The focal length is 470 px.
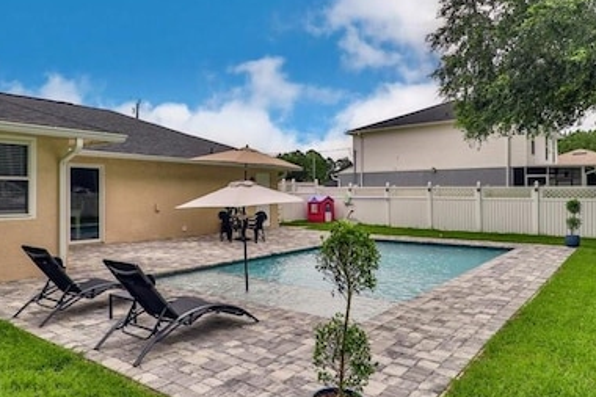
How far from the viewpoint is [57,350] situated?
5.10 meters

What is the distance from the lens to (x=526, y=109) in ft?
51.0

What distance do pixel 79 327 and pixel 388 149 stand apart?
25.0 m

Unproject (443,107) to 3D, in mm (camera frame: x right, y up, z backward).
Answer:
(8711, 5623, -28861)

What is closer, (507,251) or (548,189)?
(507,251)

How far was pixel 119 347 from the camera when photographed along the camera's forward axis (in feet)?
17.6

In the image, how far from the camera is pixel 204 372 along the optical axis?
4738 mm

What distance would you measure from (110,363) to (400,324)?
3.72 metres

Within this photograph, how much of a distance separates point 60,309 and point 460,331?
17.9 feet

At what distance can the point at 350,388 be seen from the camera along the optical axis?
3622 mm

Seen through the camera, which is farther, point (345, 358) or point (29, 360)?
point (29, 360)

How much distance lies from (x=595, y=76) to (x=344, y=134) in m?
18.1

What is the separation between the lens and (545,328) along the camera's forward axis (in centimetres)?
626

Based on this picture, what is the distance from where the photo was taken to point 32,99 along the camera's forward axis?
15.2 metres

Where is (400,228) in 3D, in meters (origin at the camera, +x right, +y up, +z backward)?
(4.14, -1.15, -19.75)

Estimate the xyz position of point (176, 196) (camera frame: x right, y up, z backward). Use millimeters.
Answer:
(-4241, 83, -15835)

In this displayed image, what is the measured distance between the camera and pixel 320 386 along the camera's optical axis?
4.46 meters

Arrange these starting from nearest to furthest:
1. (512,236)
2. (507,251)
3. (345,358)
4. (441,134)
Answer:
(345,358) → (507,251) → (512,236) → (441,134)

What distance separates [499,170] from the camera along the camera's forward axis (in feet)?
86.7

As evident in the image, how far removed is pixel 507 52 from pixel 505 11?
5.45ft

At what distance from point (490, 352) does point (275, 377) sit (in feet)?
7.97

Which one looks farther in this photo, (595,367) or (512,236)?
(512,236)

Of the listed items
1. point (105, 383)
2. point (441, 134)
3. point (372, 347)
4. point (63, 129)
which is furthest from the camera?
point (441, 134)
